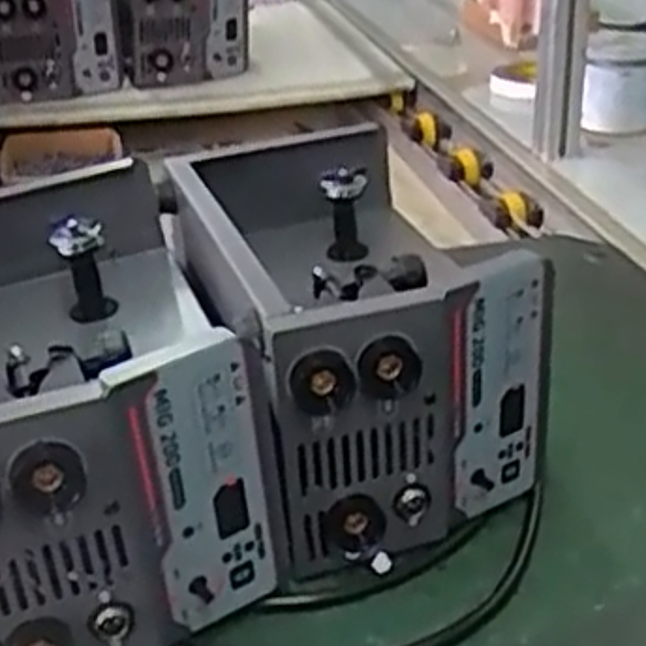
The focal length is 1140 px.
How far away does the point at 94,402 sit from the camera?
0.511m

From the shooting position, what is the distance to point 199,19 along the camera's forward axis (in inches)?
61.29

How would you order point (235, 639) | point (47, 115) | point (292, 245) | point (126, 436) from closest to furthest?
point (126, 436)
point (235, 639)
point (292, 245)
point (47, 115)

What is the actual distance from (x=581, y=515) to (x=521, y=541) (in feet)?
0.150

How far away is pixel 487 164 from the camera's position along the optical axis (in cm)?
131.9

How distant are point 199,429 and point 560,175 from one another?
0.743 meters

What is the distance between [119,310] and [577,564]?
0.321m

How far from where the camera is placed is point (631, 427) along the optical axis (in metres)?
0.781

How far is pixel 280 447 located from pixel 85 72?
1047 mm

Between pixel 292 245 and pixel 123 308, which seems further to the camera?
pixel 292 245

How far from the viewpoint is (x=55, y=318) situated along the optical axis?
0.747 m

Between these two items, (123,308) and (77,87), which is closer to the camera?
(123,308)

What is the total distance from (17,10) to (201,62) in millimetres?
256

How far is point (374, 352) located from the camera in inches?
23.44

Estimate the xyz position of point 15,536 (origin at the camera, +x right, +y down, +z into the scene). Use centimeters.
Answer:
(-14.0, 9.7, 52.4)

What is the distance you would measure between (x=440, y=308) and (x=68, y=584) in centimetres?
22.9

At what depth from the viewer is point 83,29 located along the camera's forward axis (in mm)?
1499

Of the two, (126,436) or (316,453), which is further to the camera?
(316,453)

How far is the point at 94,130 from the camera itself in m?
1.472

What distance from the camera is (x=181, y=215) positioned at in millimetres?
782

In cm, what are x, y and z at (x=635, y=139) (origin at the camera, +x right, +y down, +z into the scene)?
(35.3, -20.7, 128.4)

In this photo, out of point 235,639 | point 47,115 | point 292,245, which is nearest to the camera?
point 235,639

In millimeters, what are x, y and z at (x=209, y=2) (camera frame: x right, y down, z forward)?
(-151, -426, 1529)
